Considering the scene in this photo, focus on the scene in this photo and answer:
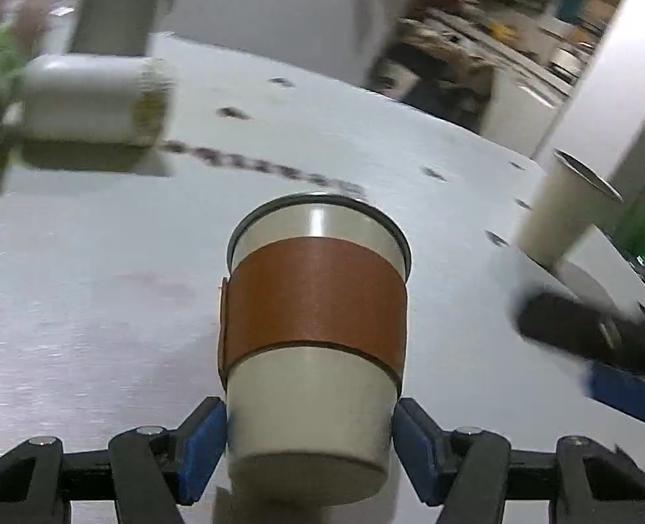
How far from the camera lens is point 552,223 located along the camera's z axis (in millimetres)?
436

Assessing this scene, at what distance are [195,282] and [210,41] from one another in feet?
3.57

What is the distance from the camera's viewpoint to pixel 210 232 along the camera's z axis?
0.928 feet

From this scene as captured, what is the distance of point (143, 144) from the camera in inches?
12.38

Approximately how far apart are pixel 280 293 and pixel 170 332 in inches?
3.66

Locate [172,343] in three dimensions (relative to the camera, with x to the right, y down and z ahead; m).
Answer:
(-0.066, 0.036, 0.207)

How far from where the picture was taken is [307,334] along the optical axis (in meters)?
0.13

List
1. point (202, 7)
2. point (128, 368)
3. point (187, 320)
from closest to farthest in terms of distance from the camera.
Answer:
point (128, 368)
point (187, 320)
point (202, 7)

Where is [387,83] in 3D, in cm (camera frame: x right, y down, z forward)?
(19.1, -52.3, 136.4)

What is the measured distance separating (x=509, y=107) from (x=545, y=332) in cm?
237.7

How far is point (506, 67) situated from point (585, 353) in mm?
2542

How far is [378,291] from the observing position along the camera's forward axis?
0.485ft

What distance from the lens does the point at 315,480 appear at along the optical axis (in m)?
0.13

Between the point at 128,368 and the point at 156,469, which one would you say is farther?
the point at 128,368

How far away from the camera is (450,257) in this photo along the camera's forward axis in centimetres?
38.4

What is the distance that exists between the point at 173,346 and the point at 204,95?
0.32 meters

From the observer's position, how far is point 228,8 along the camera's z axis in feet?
3.60

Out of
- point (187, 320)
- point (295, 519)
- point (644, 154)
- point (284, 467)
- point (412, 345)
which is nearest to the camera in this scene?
point (284, 467)

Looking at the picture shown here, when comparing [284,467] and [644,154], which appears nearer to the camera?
[284,467]

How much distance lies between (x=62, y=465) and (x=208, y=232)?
0.687 feet

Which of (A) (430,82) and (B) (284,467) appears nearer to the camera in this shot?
(B) (284,467)

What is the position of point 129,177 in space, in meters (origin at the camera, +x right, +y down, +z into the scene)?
(-0.123, -0.056, 0.295)

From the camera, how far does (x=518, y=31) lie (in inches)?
109.15
